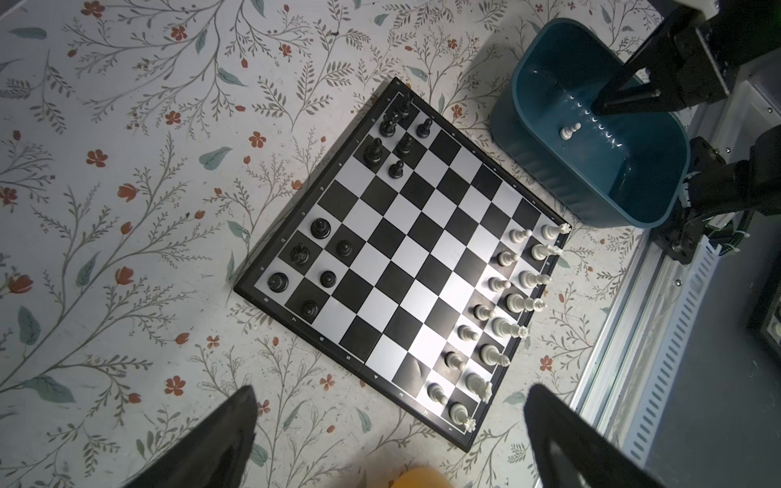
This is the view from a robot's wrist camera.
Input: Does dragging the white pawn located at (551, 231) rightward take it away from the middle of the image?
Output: Yes.
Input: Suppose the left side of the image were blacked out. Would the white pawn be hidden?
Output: No.
